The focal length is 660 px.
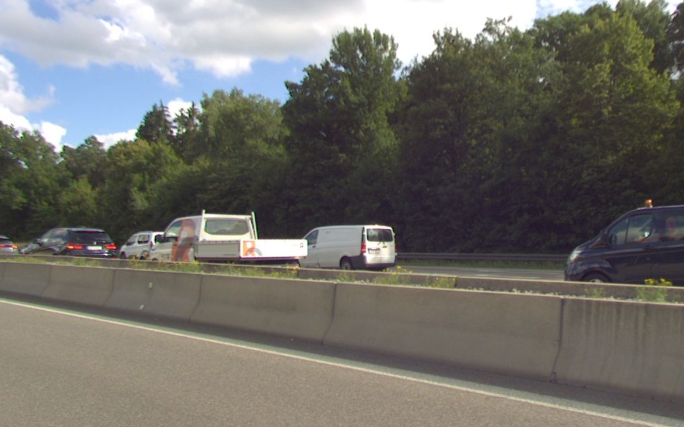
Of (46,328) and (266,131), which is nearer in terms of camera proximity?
(46,328)

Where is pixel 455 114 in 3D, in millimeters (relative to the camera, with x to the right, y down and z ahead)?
(8064, -6803, 45928)

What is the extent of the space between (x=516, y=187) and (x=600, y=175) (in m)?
7.05

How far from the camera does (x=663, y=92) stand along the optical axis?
3484 centimetres

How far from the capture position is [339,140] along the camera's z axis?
56113 millimetres

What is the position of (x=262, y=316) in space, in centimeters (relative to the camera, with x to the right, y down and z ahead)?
(-115, 149, 1000)

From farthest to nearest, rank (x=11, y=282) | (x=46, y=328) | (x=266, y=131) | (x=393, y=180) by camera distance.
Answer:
1. (x=266, y=131)
2. (x=393, y=180)
3. (x=11, y=282)
4. (x=46, y=328)

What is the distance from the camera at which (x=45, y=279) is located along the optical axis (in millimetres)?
17079

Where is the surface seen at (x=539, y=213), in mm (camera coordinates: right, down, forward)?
(12311, -29, 39691)

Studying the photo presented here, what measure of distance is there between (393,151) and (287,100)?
9.94 metres

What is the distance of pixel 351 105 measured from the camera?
50202 mm

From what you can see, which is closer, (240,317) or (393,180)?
(240,317)

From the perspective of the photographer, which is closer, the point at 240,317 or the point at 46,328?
the point at 240,317

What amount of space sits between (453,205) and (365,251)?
19862 mm

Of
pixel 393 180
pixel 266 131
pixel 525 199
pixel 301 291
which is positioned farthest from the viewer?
pixel 266 131

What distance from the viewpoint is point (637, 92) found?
3600 cm

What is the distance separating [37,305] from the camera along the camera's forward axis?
15.7 meters

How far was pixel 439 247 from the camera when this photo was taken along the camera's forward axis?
45.3 m

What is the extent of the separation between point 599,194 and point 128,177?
58390 mm

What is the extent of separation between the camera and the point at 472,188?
42404mm

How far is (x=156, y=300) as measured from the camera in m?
12.6

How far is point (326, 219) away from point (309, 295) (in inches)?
1718

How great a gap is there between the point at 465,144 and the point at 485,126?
14.7 ft
